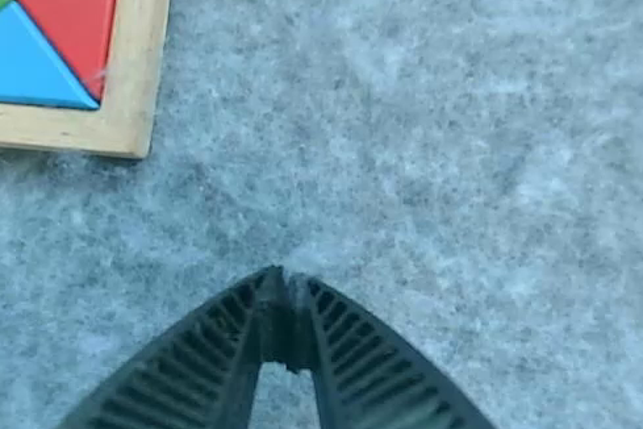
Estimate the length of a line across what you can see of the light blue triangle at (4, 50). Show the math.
Physical size ≈ 2.3 cm
Endpoints: (0, 102), (8, 4)
Size in the image = √((8 − 0)² + (102 − 4)²) = 98 px
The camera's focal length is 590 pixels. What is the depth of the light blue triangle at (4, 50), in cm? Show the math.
Depth = focal length × physical size / size in the image = 590 × 2.3 / 98 = 13.8 cm
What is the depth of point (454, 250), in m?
0.133
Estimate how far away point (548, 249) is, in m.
0.132
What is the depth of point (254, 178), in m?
0.139
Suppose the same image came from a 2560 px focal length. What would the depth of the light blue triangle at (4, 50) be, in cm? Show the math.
Depth = focal length × physical size / size in the image = 2560 × 2.3 / 98 = 60.1 cm
